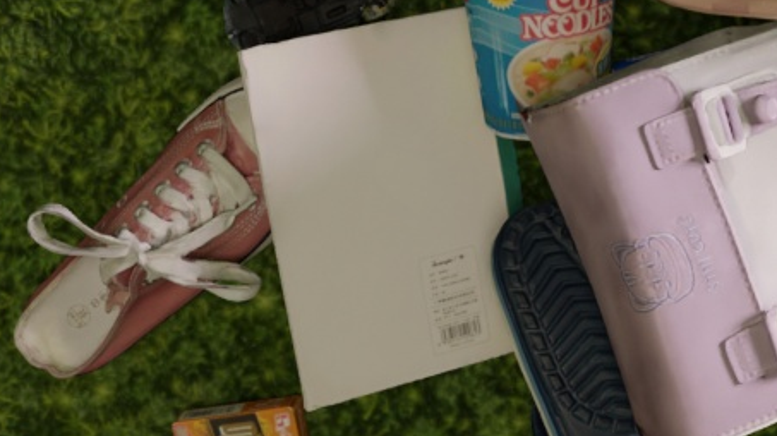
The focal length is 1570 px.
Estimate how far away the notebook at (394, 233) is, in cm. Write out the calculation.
Opposite edges: (348, 27), (417, 381)
True size ≈ 20.7 cm
Size in pixels = √((417 − 348)² + (381 − 27)²) = 361 px
Depth = focal length × true size ÷ size in pixels = 1570 × 20.7 ÷ 361 = 90.0 cm
